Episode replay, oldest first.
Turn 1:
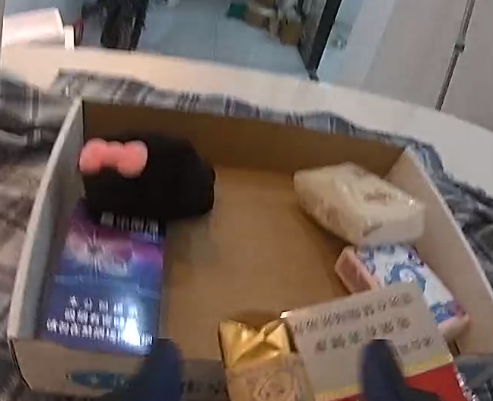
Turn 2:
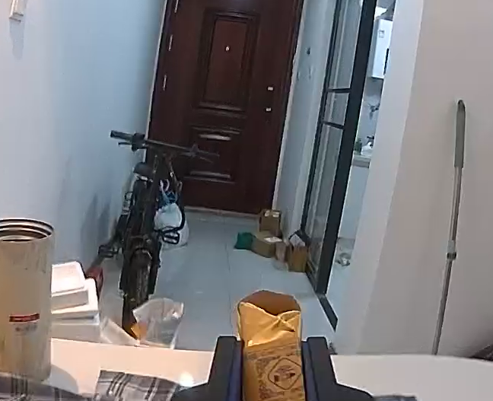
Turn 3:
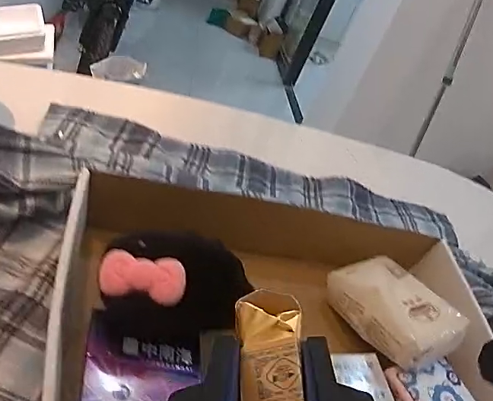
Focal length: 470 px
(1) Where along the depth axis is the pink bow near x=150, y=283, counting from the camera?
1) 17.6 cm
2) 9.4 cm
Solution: 1) 17.6 cm
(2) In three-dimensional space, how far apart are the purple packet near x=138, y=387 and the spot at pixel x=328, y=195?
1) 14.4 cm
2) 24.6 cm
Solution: 2) 24.6 cm
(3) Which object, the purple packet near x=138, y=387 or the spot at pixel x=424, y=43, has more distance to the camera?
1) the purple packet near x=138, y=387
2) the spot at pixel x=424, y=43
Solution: 2) the spot at pixel x=424, y=43
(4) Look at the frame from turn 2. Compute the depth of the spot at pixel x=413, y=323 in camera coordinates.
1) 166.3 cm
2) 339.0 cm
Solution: 1) 166.3 cm
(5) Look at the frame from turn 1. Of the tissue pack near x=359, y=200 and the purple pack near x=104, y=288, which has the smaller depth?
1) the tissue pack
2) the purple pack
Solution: 2) the purple pack
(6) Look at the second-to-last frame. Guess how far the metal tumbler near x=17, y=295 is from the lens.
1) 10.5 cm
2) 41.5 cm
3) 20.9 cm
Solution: 2) 41.5 cm
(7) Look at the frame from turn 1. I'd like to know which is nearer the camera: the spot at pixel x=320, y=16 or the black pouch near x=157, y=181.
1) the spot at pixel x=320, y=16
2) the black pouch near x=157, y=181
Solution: 2) the black pouch near x=157, y=181
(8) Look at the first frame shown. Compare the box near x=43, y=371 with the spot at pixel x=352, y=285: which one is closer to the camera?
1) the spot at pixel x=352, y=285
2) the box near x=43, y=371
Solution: 2) the box near x=43, y=371
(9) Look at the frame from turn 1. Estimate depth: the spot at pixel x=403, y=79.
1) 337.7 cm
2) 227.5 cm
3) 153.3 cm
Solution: 3) 153.3 cm
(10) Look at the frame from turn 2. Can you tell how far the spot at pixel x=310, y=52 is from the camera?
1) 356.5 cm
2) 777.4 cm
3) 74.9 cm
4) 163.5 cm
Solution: 1) 356.5 cm
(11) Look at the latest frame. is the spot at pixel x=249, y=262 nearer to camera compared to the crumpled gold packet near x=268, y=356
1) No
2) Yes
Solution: 1) No
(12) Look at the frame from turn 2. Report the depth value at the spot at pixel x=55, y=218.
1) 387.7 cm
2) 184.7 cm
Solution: 2) 184.7 cm
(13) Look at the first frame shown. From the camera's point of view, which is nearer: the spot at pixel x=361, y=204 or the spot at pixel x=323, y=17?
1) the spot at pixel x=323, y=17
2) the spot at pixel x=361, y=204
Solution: 2) the spot at pixel x=361, y=204
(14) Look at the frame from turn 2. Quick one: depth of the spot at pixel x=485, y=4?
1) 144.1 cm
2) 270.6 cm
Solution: 1) 144.1 cm
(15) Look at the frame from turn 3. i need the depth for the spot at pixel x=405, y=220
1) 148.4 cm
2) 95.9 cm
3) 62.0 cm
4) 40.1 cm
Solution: 4) 40.1 cm
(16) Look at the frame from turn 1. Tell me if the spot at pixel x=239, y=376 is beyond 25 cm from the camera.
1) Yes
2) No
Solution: 2) No
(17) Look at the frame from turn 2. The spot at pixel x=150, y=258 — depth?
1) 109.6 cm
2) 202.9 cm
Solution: 2) 202.9 cm
